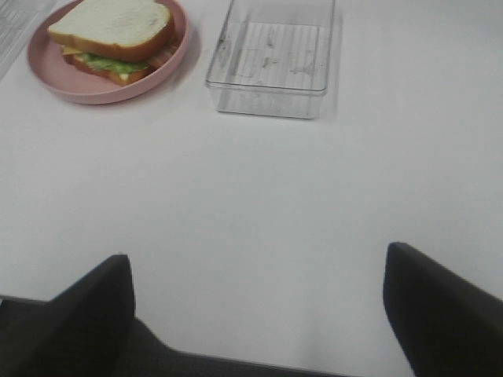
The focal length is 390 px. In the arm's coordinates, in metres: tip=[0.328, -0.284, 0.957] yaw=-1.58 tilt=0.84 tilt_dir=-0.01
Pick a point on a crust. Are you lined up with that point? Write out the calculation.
Crust: pixel (138, 53)
Going straight down, the gripper lands at: (242, 340)
Error right in the image: about -0.123 m
Error up in the image: about 0.311 m
Image right, in the arm's axes = (cos(yaw), sin(yaw)) = (cos(-1.58), sin(-1.58)) = (-0.009, -1.000)
Image up, in the arm's axes = (-sin(yaw), cos(yaw)) = (1.000, -0.009)
Move = error right * image right + error up * image up = -0.123 * (-0.009, -1.000) + 0.311 * (1.000, -0.009) = (0.312, 0.120) m
New position = tip + move = (0.328, -0.284) + (0.312, 0.120) = (0.640, -0.164) m
Distance to move = sqrt(0.312^2 + 0.120^2) = 0.334 m
Lined up (within 0.02 m)? 0.334 >= 0.02, so no
